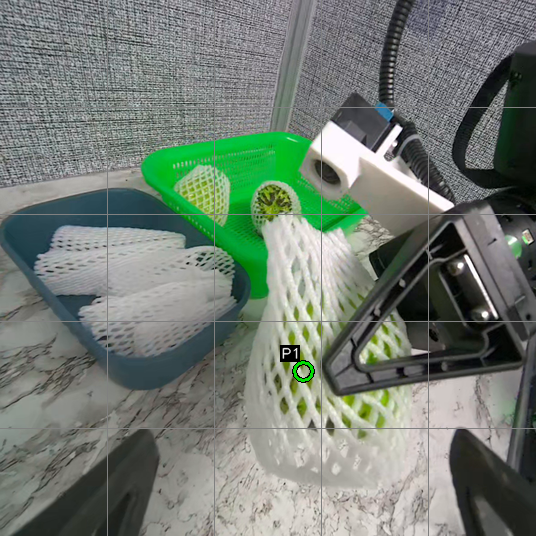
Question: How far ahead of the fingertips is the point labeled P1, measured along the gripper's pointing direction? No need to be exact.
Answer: 3cm

